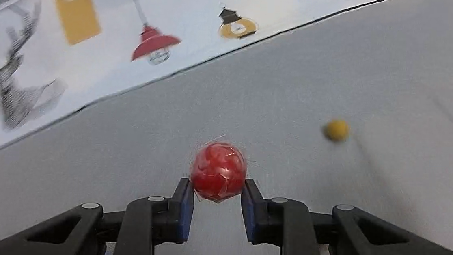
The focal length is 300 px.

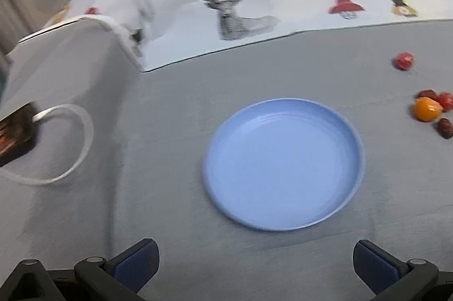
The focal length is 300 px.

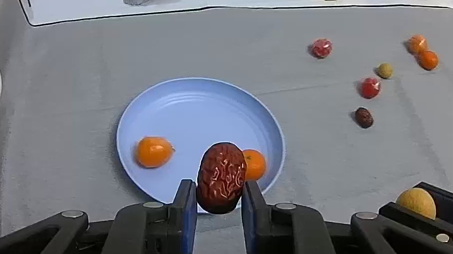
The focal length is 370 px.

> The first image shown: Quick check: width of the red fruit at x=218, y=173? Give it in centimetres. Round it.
3
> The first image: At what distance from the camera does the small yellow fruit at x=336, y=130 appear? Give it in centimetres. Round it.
34
